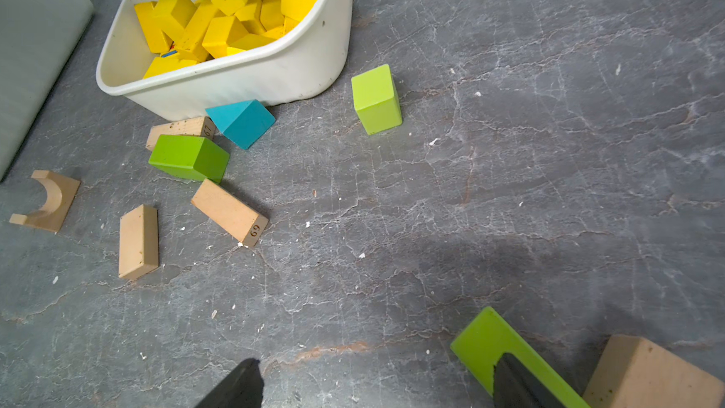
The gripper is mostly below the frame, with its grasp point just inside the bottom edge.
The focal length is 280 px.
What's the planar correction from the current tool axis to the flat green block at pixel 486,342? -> 5.5 centimetres right; 2.3 centimetres down
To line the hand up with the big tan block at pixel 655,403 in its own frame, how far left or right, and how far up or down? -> 11.4 centimetres right; 2.4 centimetres down
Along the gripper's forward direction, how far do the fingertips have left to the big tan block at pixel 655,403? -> 0.9 centimetres
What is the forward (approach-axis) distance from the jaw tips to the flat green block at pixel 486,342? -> 3.6 centimetres
